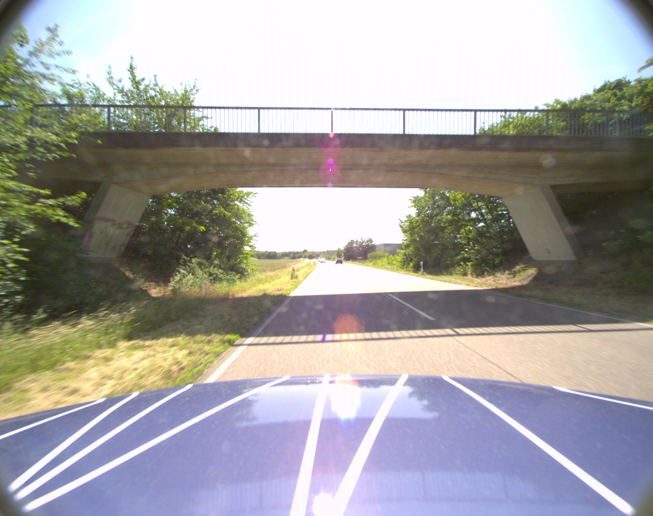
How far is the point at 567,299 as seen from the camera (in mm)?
7554

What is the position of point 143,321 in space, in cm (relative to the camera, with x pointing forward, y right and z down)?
(526, -422, 140)

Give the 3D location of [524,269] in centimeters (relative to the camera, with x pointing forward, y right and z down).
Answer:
(1117, 961, 45)

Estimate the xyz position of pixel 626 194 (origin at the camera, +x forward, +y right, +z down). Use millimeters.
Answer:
(12519, 16285, -3603)

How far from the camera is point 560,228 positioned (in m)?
9.55

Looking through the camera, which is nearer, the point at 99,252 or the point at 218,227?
the point at 99,252

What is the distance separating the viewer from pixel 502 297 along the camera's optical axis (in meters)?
8.91

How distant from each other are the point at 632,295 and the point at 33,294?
16.2 meters

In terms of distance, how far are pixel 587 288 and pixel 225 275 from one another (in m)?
15.9

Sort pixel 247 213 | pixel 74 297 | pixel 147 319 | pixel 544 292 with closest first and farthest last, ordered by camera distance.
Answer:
pixel 147 319 < pixel 74 297 < pixel 544 292 < pixel 247 213

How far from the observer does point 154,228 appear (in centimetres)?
1383

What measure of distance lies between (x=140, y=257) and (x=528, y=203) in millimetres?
19827

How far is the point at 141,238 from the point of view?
1428cm

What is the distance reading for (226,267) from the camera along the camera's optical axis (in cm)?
1511

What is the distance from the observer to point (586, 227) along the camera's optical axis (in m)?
11.7

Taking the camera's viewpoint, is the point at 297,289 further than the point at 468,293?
Yes

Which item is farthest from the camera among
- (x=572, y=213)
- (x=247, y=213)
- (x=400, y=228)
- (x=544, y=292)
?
(x=400, y=228)

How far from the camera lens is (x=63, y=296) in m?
5.85

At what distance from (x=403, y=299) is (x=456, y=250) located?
1201 cm

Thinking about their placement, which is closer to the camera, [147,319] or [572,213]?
[147,319]

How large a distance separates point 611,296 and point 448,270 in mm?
10498

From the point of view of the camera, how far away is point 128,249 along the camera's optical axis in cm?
1277

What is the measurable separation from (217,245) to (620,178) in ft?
67.8
